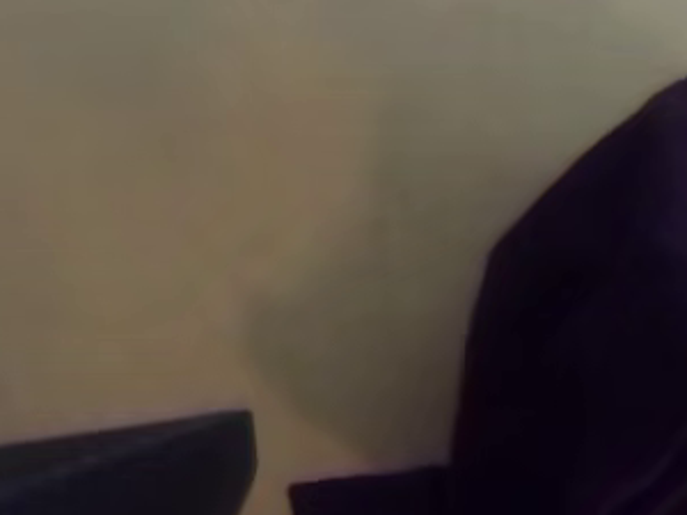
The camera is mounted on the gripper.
Input: In terms of distance to the camera, which is greater: pixel column 424, row 344 or pixel column 191, row 458?
Output: pixel column 424, row 344
Input: Depth of pixel column 520, row 129 from the viewer? (Unit: centimeters) Just the number.
Output: 23.8
Input: Depth check: is pixel column 227, row 442 in front of pixel column 349, row 442 from the camera's point of view?
Output: yep
Input: I'm trying to figure out how much farther back pixel column 35, row 74 is than pixel column 67, row 413. Any idea? (Unit: centimeters) Just the number.
Output: 4.0
